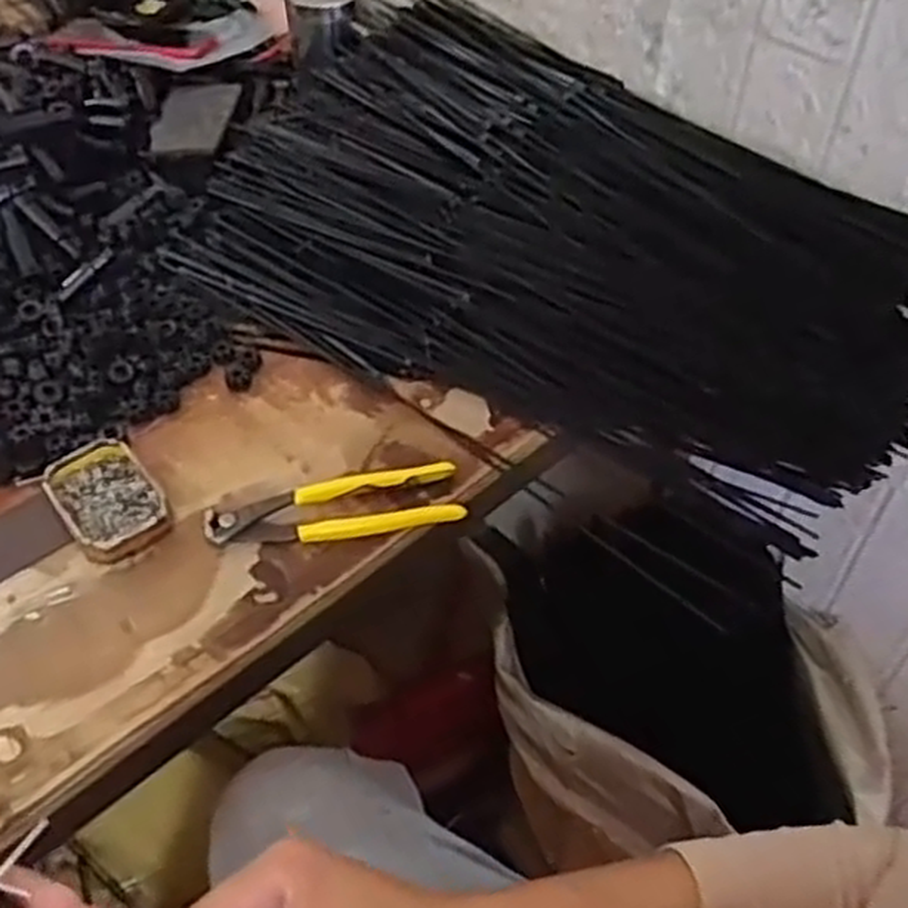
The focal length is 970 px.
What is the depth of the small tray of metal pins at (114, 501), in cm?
64.1
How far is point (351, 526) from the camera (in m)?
0.633
